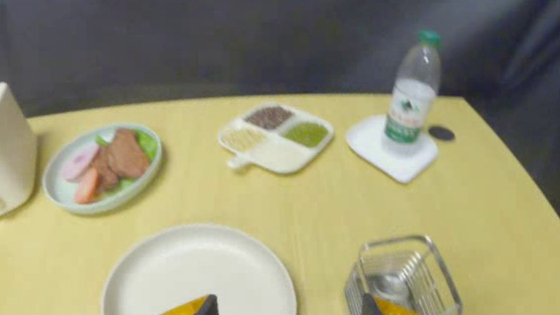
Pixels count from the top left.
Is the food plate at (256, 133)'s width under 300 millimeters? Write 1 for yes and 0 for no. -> 1
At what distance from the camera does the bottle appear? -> 428 millimeters
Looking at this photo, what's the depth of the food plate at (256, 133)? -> 525 millimeters
